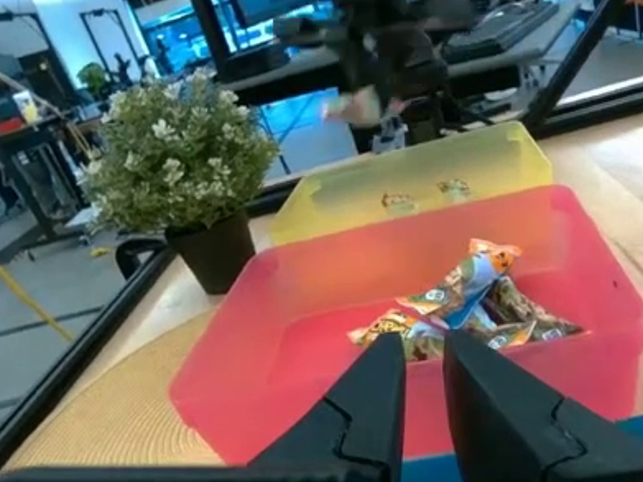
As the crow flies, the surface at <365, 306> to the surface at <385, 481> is 399 mm.
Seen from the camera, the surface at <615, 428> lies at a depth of 61 mm.
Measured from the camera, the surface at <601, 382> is 252 mm away.
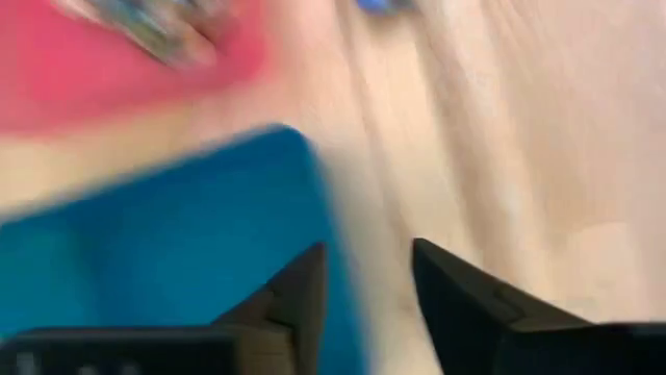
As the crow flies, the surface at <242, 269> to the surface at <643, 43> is 314 mm.
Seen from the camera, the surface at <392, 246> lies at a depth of 246 mm.
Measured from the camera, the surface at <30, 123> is 300 mm away.
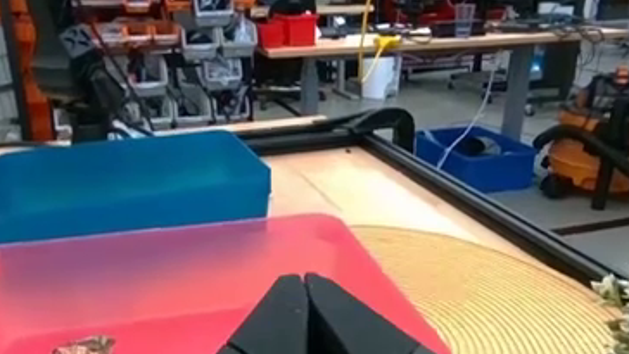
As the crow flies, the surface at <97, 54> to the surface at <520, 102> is 2867 mm.
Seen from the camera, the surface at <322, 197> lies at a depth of 619 mm.
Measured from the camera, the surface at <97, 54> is 634 mm away.
